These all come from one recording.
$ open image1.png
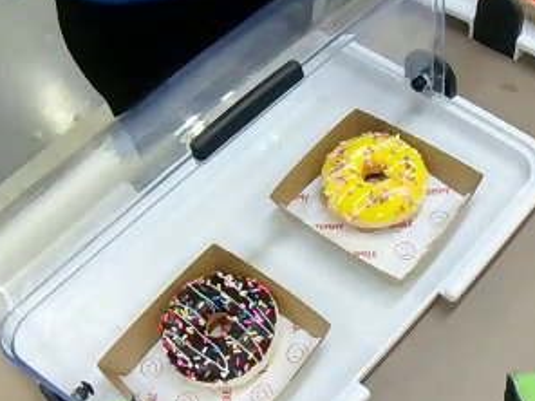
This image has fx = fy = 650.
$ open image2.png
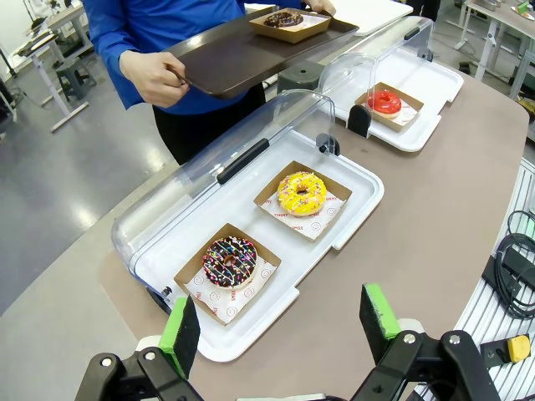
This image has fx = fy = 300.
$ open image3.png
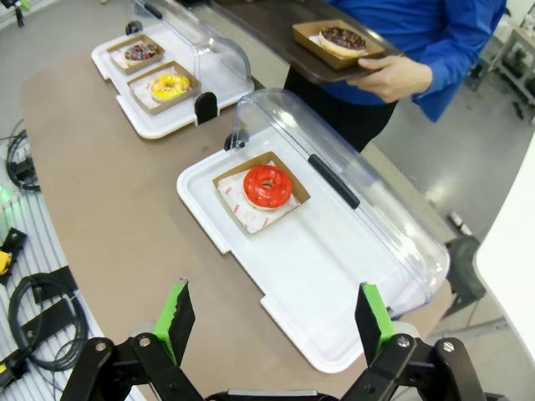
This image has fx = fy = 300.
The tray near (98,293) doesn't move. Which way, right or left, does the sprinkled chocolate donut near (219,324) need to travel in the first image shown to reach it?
Left.

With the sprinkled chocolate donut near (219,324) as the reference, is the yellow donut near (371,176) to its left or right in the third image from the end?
Right.

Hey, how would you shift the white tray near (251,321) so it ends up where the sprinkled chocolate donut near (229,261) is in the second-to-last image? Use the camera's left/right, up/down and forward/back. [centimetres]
Left by 4.0 cm, up by 9.3 cm and forward by 4.2 cm.

